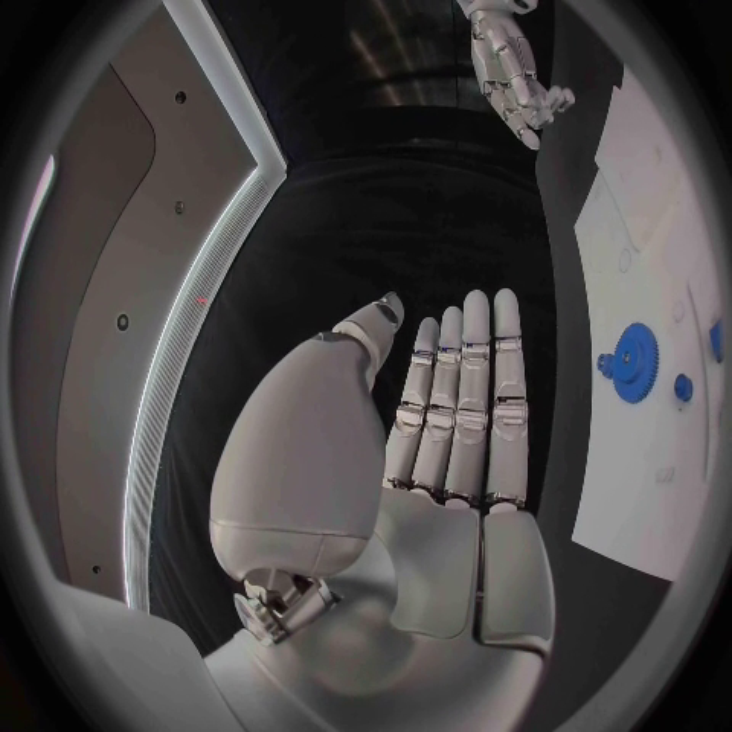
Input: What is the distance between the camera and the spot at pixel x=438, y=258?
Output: ~63.8 centimetres
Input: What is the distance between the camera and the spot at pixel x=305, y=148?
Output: ~113.9 centimetres
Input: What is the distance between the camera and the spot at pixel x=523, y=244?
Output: ~53.6 centimetres
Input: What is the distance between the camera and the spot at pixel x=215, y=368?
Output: ~91.4 centimetres
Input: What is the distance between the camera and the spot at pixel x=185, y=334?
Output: ~101.6 centimetres
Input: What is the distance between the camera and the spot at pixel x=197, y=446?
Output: ~81.4 centimetres
